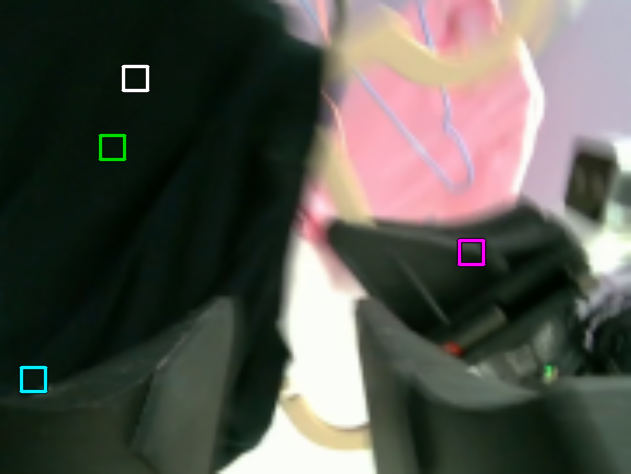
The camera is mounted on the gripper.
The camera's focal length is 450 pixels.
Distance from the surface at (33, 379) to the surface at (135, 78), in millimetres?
150
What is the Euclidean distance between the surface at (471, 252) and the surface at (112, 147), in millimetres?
177
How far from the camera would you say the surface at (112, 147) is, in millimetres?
188
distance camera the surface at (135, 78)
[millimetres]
186
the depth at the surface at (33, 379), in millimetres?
211
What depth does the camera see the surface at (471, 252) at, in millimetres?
232
